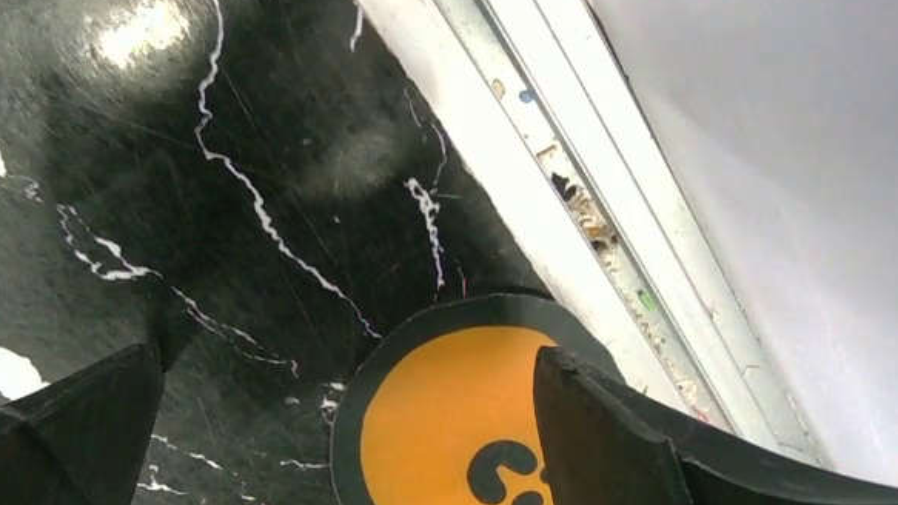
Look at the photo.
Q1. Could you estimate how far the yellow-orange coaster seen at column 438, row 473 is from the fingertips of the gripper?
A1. 5.2 centimeters

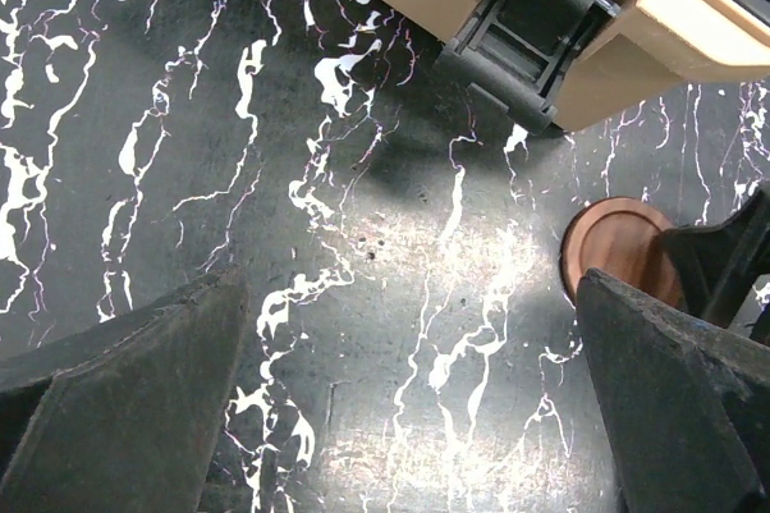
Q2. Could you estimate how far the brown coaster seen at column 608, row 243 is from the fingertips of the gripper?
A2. 25.6 centimeters

